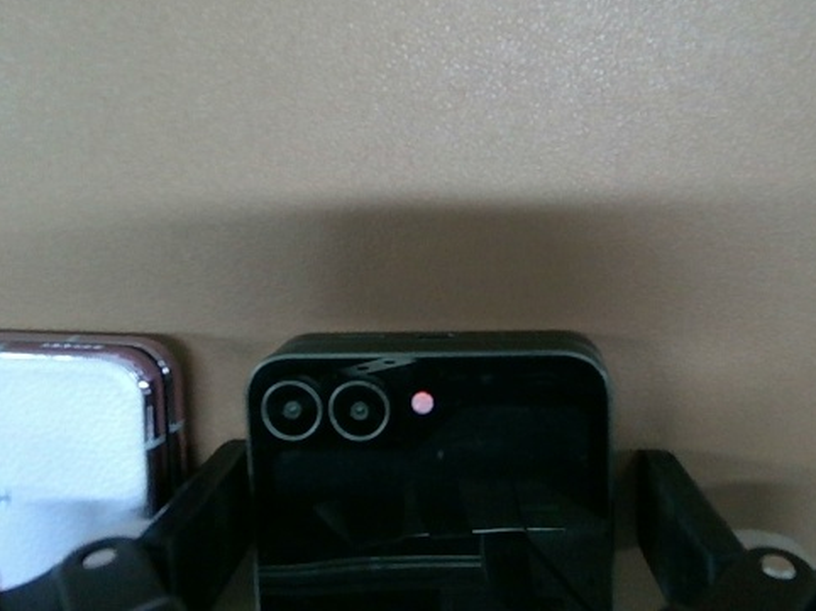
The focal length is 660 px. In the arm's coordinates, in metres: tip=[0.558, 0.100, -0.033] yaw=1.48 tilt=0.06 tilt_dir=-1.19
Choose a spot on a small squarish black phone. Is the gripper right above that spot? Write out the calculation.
Small squarish black phone: pixel (432, 467)
Going straight down, the gripper lands at: (450, 460)
Error right in the picture ≈ 0.001 m
Error up in the picture ≈ 0.018 m
Picture right, in the arm's axes = (cos(yaw), sin(yaw)) = (cos(1.48), sin(1.48)) = (0.091, 0.996)
Picture up, in the arm's axes = (-sin(yaw), cos(yaw)) = (-0.996, 0.091)
Move = error right · picture right + error up · picture up = 0.001 · (0.091, 0.996) + 0.018 · (-0.996, 0.091) = (-0.018, 0.003) m
Target = tip + move = (0.558, 0.100) + (-0.018, 0.003) = (0.540, 0.103) m
Distance to move = √((-0.018)² + 0.003²) = 0.018 m
Lined up (within 0.02 m)? 0.018 < 0.02, so yes
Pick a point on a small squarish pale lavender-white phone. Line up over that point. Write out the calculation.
Small squarish pale lavender-white phone: pixel (44, 442)
Going straight down, the gripper lands at: (450, 460)
Error right in the picture ≈ -0.075 m
Error up in the picture ≈ 0.022 m
Picture right, in the arm's axes = (cos(yaw), sin(yaw)) = (cos(1.48), sin(1.48)) = (0.091, 0.996)
Picture up, in the arm's axes = (-sin(yaw), cos(yaw)) = (-0.996, 0.091)
Move = error right · picture right + error up · picture up = -0.075 · (0.091, 0.996) + 0.022 · (-0.996, 0.091) = (-0.029, -0.073) m
Target = tip + move = (0.558, 0.100) + (-0.029, -0.073) = (0.529, 0.027) m
Distance to move = √((-0.029)² + (-0.073)²) = 0.079 m
Lined up before moving (within 0.02 m)? 0.079 ≥ 0.02, so no
